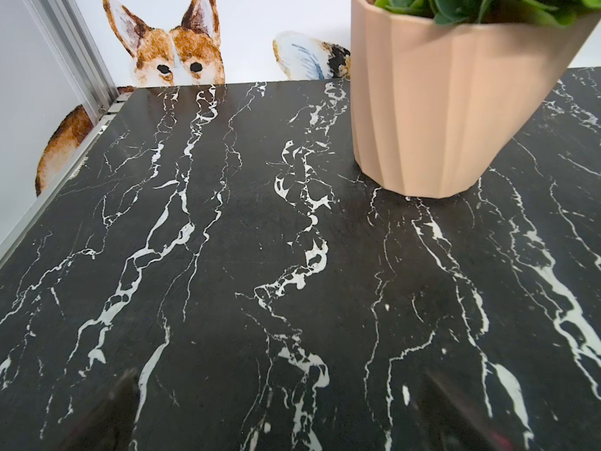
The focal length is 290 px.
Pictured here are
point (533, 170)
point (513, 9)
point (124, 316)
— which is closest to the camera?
point (513, 9)

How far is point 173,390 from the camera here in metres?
0.155

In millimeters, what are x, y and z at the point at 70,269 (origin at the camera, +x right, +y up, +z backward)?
(-171, -30, -204)

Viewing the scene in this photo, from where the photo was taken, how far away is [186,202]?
0.799 ft

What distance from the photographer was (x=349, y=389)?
0.155m

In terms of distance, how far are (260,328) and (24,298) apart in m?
0.169

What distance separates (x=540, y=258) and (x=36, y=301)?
34.4 cm

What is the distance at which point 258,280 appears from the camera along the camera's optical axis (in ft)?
0.643

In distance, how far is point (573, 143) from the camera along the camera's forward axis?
278mm

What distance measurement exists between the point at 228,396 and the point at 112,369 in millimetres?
71

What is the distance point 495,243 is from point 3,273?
359 mm

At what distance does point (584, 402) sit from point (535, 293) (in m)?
0.056

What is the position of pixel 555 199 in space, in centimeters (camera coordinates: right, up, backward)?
(19.6, 1.9, -23.6)

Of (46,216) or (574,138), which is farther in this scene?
(574,138)

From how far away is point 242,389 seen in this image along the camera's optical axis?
15.5 centimetres

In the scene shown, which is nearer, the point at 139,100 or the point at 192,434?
the point at 192,434

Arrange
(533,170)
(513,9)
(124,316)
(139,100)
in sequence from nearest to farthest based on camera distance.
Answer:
(513,9), (124,316), (533,170), (139,100)

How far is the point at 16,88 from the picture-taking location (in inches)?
11.56

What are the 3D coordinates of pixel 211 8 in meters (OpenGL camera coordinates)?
(-0.112, 0.251, -0.349)

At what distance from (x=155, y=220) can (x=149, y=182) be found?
49 millimetres

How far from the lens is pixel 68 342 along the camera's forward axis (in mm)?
171

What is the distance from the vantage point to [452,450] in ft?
0.291

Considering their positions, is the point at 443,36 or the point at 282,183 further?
the point at 282,183
